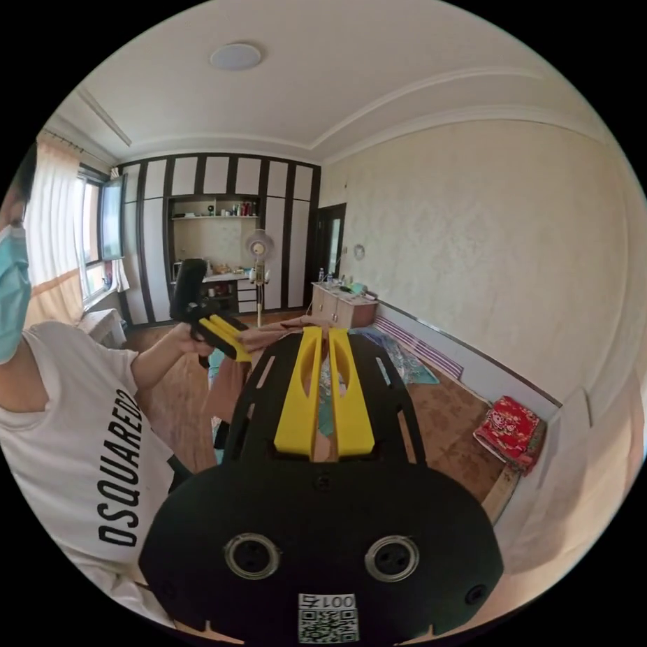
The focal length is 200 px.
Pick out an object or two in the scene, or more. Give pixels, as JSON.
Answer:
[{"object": "fan", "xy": [260, 250]}, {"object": "t-shirt", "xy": [278, 329]}]

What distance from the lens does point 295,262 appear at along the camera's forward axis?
15.097ft

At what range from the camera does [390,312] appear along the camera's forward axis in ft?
9.020

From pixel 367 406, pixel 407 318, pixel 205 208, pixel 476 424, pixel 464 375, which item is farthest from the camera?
pixel 205 208

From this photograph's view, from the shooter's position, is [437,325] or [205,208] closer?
[437,325]

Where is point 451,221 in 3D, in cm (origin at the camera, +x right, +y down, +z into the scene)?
(139.2, -111.6, 173.7)

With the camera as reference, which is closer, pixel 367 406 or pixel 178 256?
pixel 367 406

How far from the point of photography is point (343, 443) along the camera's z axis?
0.059 metres

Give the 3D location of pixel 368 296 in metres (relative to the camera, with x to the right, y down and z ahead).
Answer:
(0.716, -0.428, 3.077)

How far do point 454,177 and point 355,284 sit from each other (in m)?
2.221

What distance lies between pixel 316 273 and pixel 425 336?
3.045 meters

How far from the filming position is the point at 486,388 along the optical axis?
153.9 cm

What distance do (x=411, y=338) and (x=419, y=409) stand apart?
44.78 inches

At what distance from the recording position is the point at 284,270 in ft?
14.941

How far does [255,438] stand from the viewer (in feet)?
0.193

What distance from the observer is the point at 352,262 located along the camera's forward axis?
11.303ft

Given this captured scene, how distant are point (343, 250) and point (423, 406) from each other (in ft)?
10.040

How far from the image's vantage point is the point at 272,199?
12.647ft
